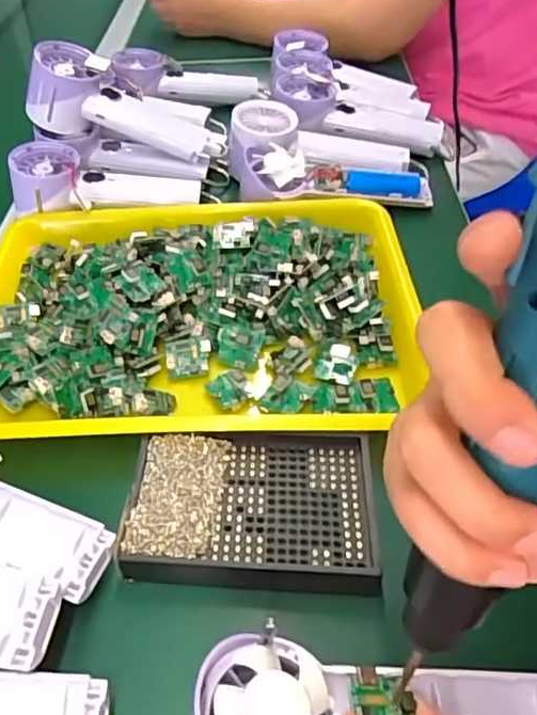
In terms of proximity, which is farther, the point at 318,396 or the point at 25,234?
the point at 25,234

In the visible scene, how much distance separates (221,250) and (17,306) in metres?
0.166

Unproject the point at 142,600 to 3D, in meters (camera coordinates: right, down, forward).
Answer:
(-0.068, 0.129, 0.330)

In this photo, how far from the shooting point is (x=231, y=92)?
0.718 metres

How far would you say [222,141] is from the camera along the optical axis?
600 mm

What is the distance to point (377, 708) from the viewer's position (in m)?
0.276

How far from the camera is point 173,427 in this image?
0.377 meters

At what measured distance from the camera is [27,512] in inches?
13.25

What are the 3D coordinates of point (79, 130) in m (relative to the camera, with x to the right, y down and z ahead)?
(-0.179, -0.215, 0.561)

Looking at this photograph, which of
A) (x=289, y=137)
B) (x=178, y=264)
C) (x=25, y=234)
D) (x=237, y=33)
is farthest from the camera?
(x=237, y=33)

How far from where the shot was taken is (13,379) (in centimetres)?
41.3

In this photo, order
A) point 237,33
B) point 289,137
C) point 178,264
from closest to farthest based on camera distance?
point 178,264 < point 289,137 < point 237,33

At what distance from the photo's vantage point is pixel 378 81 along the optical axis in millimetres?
702

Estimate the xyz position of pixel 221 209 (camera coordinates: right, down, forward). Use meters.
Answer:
(-0.042, -0.130, 0.536)

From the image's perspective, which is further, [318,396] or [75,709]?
[318,396]

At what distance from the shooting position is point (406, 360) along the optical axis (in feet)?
1.459

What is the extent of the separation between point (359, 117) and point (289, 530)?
456 mm

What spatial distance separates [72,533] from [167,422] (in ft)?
0.279

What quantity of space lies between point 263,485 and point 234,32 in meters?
0.739

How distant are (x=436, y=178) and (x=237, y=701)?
0.515 metres

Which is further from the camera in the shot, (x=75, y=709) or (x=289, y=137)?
(x=289, y=137)

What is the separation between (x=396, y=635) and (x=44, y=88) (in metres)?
0.496

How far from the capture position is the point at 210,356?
0.441 meters
